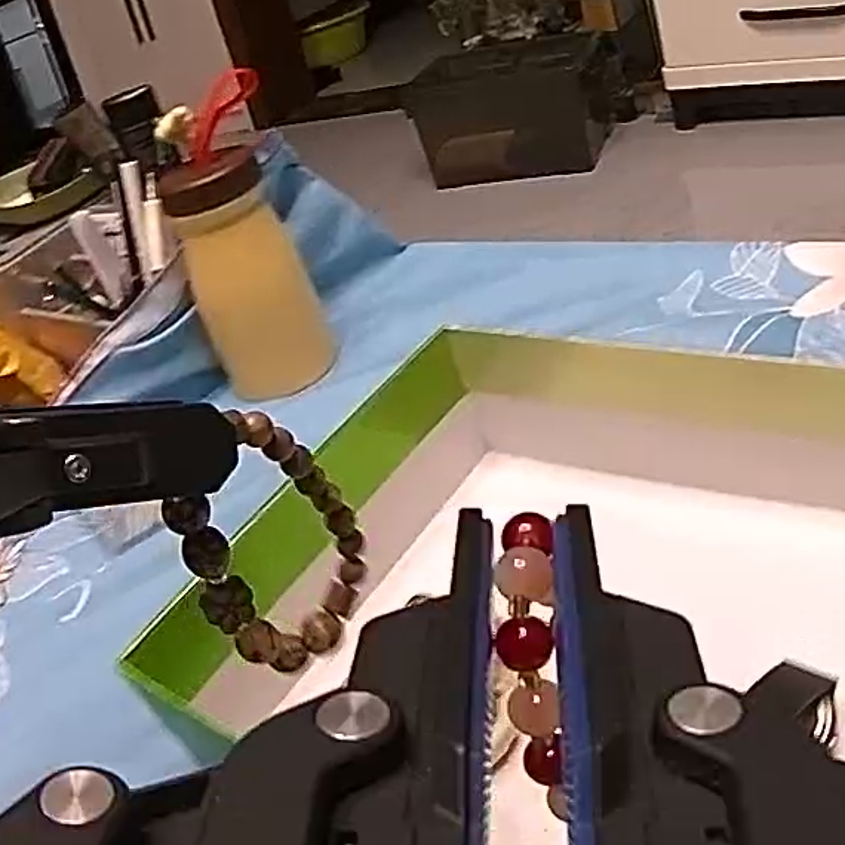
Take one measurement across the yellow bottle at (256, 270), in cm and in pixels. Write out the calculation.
Real size ~ 6.5 cm
Endpoints: (192, 296), (297, 254)
Size in pixels = sqrt((297 - 192)**2 + (296 - 254)**2) = 113 px
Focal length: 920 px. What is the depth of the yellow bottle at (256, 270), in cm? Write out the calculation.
Distance = focal length * real size / size in pixels = 920 * 6.5 / 113 = 52.9 cm
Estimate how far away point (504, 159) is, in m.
1.906
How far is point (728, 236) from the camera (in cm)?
151.3
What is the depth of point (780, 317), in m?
0.466
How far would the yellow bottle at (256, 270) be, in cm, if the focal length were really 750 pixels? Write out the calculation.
Distance = focal length * real size / size in pixels = 750 * 6.5 / 113 = 43.1 cm
